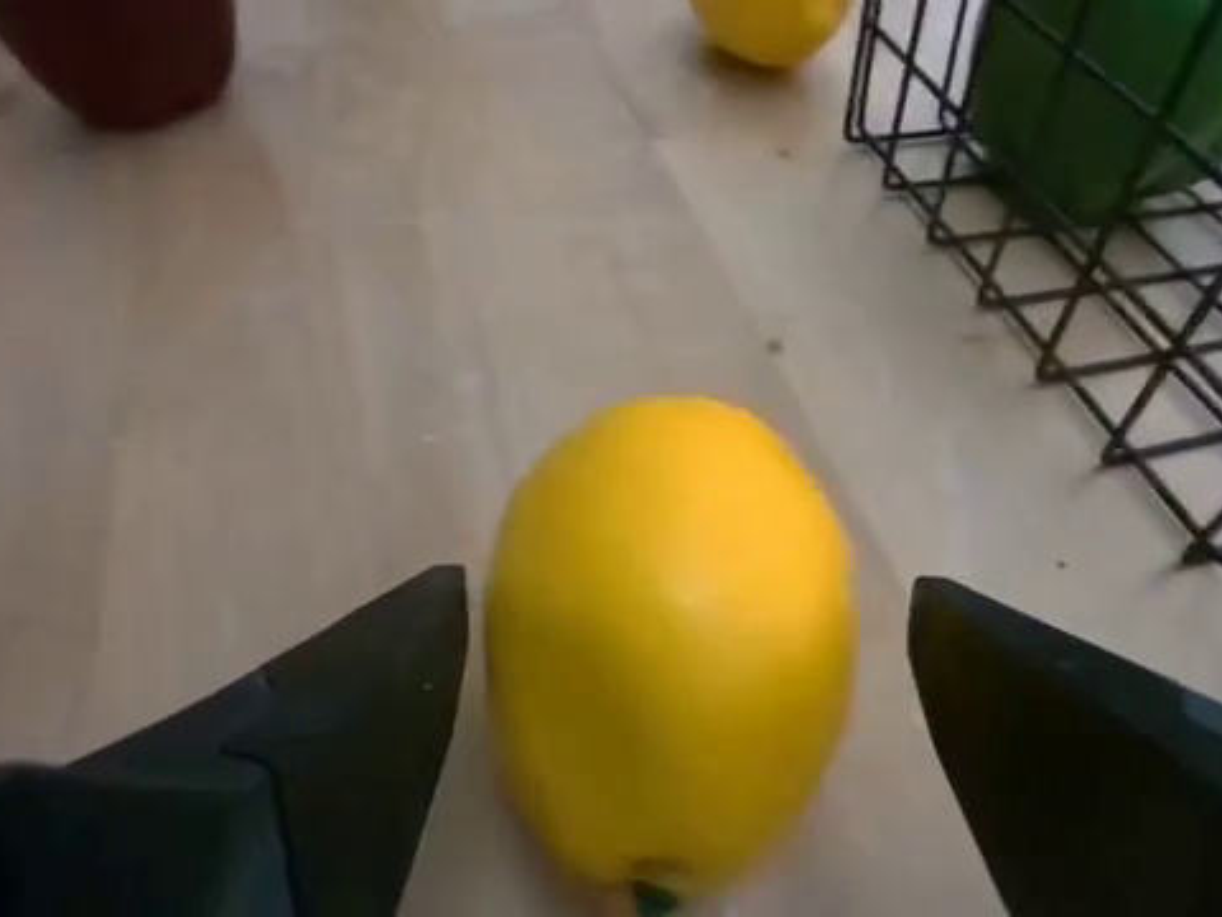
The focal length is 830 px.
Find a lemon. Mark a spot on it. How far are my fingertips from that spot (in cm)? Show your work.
Where the fingertips would meet: pixel (700, 605), depth ≈ 10.9 cm
Lemon: pixel (670, 599), depth ≈ 9.0 cm
Forward = object depth − fingertip depth = 9.0 − 10.9 = -1.9 cm
Right of the fingertips ≈ -0.5 cm
Down from the fingertips ≈ -0.4 cm
Straight-line distance = √(forward² + right² + down²) = √((-1.9)² + (-0.5)² + (-0.4)²) = 2.0 cm
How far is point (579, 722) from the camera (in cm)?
9.3
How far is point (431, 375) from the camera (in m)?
0.181
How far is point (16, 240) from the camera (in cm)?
20.3
